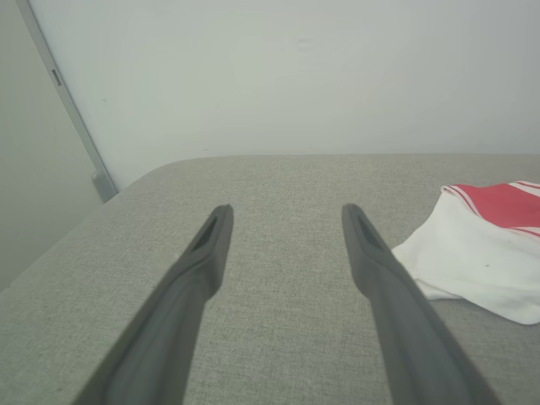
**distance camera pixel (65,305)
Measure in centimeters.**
It's roughly 26.3 cm from the lens.

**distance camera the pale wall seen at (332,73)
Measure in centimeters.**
It's roughly 53.5 cm from the lens.

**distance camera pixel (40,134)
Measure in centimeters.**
It's roughly 67.4 cm from the lens.

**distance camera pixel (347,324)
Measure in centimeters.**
It's roughly 19.2 cm from the lens.

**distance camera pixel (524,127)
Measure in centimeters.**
It's roughly 48.9 cm from the lens.

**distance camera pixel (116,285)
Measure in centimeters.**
It's roughly 26.8 cm from the lens.

